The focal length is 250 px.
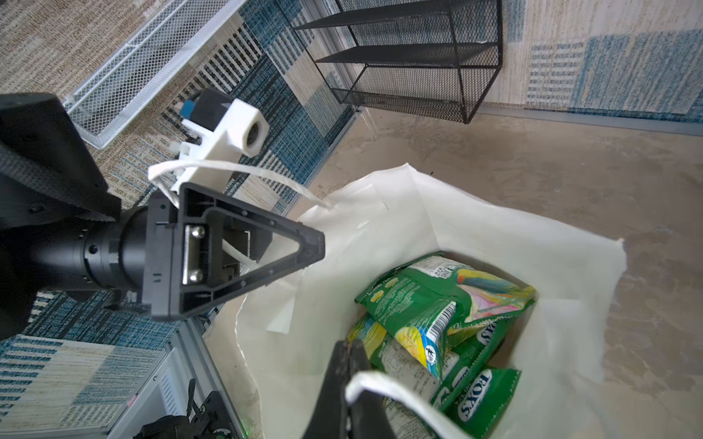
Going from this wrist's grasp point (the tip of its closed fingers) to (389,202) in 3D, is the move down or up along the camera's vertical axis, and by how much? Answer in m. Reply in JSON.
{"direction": "up", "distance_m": 0.063}

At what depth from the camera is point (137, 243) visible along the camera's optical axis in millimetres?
154

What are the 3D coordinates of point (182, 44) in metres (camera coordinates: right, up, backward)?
(-0.286, 0.279, -0.427)

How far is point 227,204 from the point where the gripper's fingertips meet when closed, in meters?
0.10

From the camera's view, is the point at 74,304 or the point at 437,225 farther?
the point at 74,304

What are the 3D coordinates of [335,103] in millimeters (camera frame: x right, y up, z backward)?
(-36, 311, -729)

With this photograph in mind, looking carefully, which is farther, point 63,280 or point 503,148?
point 503,148

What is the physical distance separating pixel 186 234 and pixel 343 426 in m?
0.12

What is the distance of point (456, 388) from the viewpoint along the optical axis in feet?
0.69

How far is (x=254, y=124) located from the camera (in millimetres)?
208

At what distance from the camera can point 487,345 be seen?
0.741 feet

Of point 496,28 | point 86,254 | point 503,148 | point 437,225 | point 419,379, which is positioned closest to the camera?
point 86,254

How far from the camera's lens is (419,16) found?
12.22 inches

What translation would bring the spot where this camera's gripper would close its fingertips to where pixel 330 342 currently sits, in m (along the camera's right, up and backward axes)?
(-0.019, -0.086, -0.193)

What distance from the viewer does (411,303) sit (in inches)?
10.07

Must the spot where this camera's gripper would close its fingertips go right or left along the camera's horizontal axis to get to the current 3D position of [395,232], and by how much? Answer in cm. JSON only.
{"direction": "right", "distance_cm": 5.3}

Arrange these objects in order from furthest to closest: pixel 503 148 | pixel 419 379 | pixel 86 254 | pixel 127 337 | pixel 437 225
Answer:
pixel 127 337, pixel 503 148, pixel 437 225, pixel 419 379, pixel 86 254

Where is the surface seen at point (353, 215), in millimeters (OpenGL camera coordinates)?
(6, 1, -237)

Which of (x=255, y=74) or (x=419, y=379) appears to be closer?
(x=419, y=379)

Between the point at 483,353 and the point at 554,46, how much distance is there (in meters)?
0.44

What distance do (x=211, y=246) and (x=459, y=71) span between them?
1.196 feet

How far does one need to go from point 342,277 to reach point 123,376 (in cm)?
65.5

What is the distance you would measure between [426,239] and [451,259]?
0.114 ft

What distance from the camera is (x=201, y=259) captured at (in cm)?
13.5

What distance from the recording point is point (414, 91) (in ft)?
1.93

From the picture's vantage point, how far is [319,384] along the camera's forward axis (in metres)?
0.26

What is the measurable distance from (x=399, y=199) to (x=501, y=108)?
411 mm
